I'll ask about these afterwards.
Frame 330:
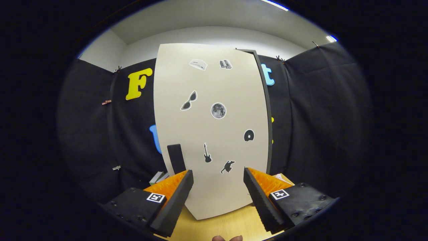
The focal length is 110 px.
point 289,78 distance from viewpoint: 0.981 m
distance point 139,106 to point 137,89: 0.188 m
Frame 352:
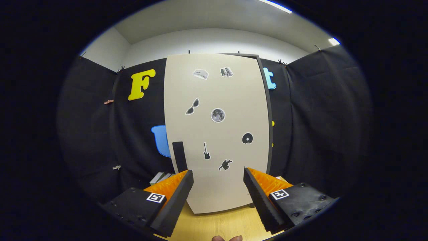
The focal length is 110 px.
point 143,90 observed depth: 0.779 m
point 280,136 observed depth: 1.033 m
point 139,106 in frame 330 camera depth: 0.771 m
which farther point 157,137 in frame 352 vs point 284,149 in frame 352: point 284,149 in frame 352
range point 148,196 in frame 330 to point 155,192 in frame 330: 0.017 m
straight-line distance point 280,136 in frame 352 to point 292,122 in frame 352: 0.239 m
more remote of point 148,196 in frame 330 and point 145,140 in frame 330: point 145,140 in frame 330
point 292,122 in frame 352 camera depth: 1.037 m
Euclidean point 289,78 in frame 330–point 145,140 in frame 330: 1.679 m
